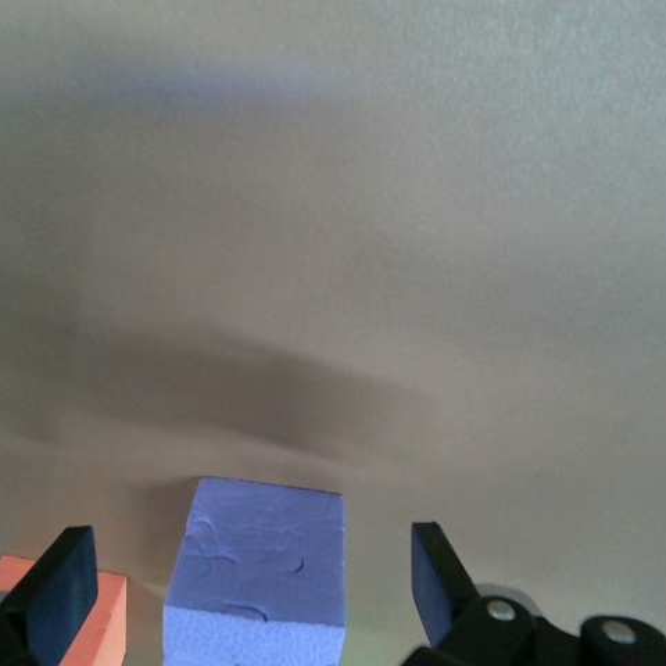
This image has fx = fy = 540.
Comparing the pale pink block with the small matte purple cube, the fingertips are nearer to the small matte purple cube.
